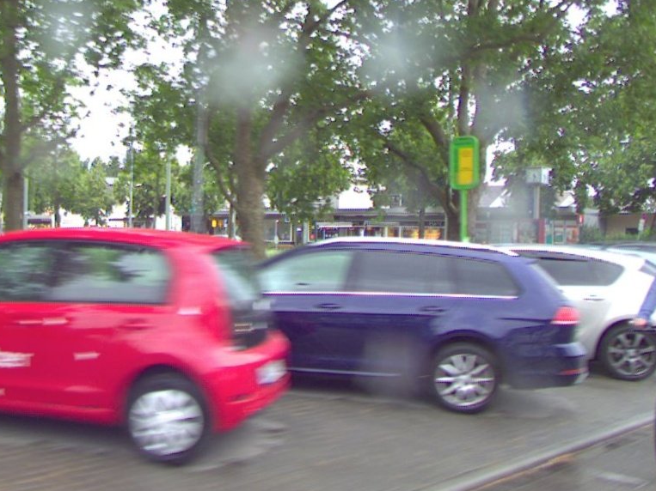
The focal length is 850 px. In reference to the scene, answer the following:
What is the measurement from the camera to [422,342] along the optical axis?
26.3 feet

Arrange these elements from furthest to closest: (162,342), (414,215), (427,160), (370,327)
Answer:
(414,215) > (427,160) > (370,327) > (162,342)

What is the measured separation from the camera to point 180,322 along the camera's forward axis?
542cm

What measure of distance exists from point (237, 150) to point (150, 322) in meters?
16.1

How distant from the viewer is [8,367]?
558 centimetres

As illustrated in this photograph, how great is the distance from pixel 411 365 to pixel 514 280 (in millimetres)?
1168

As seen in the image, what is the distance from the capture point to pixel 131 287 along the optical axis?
565cm

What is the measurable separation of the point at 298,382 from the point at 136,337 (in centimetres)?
338

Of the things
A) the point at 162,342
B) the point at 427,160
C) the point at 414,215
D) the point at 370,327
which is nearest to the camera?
the point at 162,342

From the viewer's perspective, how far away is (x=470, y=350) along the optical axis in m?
8.06

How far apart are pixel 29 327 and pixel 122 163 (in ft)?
67.9

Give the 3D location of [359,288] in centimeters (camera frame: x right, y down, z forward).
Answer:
(26, 39, 812)

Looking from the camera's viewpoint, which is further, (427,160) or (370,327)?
(427,160)

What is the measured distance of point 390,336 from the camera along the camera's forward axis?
26.5ft

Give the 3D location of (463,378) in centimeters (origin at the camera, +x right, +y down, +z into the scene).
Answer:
(116, 114, 808)

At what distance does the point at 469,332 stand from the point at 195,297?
11.6 feet

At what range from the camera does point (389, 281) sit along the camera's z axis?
321 inches

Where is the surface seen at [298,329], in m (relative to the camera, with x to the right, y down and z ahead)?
(-0.29, 0.75, 8.08)

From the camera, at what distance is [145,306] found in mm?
5465

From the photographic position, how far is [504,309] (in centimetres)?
805

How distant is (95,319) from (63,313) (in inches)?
9.3

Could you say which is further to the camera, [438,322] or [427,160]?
[427,160]

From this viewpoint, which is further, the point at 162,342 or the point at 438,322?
the point at 438,322
